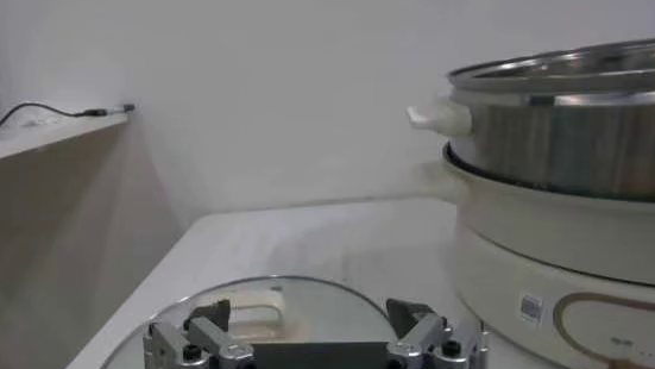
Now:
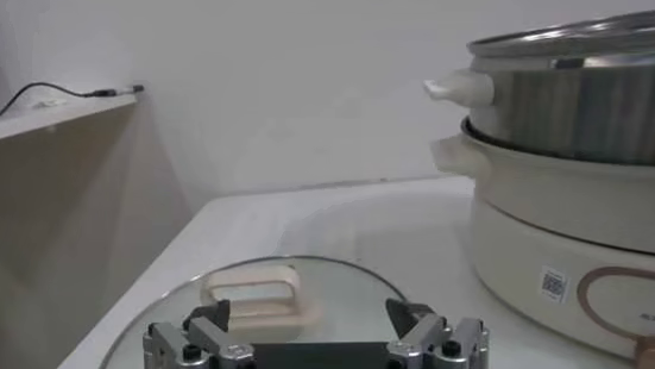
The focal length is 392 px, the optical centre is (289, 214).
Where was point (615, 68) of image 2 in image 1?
[583, 107]
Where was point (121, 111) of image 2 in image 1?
[112, 130]
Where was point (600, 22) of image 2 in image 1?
[572, 52]
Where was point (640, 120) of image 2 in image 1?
[604, 156]
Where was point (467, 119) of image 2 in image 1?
[448, 145]
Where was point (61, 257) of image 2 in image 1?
[49, 274]
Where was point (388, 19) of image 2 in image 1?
[374, 43]
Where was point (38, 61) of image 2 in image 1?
[29, 79]
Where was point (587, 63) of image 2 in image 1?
[557, 101]
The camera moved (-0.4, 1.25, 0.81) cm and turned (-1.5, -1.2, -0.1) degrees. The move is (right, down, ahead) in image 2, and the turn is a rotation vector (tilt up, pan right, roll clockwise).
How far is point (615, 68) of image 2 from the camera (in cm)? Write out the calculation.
Same point in image 1: (583, 107)
Lens distortion: small
With the camera's turn undone = (583, 107) rotated by (1.5, 1.2, 0.1) degrees = (599, 95)
Disparity in y = 95 - 68 = 27 px
Pixels from centre = 95 - 214 = -119 px
Depth = (focal length · move down - pixels from centre · move ahead) / disparity = (392 · 1.25 - (-119) · 0.81) / 27 = (490 - (-96.39)) / 27 = 586.39 / 27 = 21.7 cm
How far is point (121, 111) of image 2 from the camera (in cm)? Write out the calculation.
Same point in image 1: (112, 130)
Lens distortion: small
With the camera's turn undone = (112, 130) rotated by (1.5, 1.2, 0.1) degrees = (121, 120)
Disparity in y = 120 - 111 = 9 px, too small to triangulate
Depth ≈ 71.8 cm
